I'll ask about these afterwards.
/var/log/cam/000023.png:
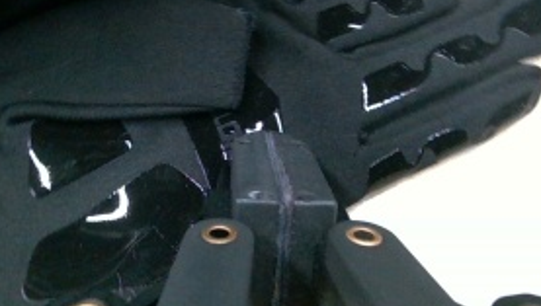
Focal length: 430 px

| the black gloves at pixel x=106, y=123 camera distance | 0.114 m |
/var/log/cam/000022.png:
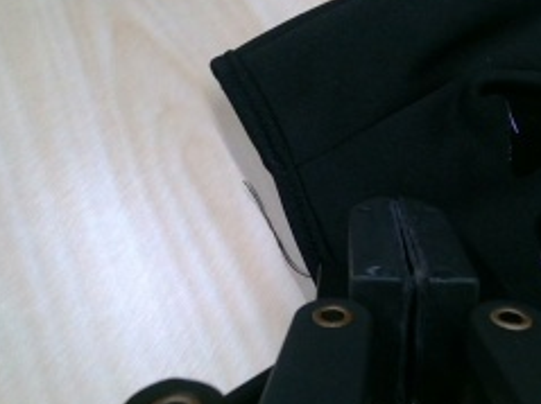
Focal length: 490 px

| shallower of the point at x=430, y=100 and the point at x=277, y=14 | the point at x=430, y=100 |
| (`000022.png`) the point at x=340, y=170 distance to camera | 0.108 m |
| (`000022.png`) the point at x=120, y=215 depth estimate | 0.138 m |
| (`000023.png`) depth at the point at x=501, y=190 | 0.122 m |
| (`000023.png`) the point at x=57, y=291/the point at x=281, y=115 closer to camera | the point at x=57, y=291 |
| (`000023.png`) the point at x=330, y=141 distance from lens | 0.110 m |
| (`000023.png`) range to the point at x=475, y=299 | 0.110 m |
